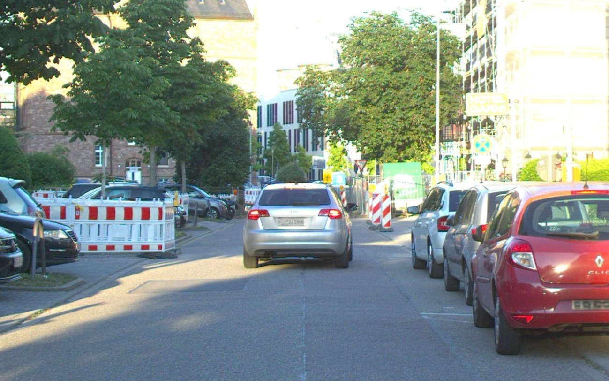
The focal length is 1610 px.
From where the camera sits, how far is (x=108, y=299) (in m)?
21.0

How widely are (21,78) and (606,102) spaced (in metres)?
48.5

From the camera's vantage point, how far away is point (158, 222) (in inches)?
1248

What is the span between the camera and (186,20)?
181ft

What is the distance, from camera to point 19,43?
73.0 ft

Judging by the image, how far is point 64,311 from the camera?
763 inches

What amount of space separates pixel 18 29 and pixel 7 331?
27.7 feet

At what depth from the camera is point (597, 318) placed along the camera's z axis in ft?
44.2

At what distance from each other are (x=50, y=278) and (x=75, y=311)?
3.39 m

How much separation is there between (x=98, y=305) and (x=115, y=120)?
70.2ft

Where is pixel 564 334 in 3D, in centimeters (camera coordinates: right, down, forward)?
(226, 124, 1390)

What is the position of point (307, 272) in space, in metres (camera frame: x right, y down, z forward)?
(0.05, 1.29, 25.56)

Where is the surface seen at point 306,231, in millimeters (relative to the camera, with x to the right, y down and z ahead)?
(40, 642, 25606)

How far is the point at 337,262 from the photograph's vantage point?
86.2 ft

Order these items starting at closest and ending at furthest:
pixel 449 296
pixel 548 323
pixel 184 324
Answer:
pixel 548 323 < pixel 184 324 < pixel 449 296

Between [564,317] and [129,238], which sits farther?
[129,238]

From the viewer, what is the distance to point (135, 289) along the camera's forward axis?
23.0 metres

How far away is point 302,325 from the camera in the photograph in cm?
1669

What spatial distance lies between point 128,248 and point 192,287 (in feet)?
30.0

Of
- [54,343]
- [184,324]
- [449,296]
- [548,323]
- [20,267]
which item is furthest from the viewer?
[449,296]

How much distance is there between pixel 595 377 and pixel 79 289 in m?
10.7

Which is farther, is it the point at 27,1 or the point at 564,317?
the point at 27,1

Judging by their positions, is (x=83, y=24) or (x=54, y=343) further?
(x=83, y=24)
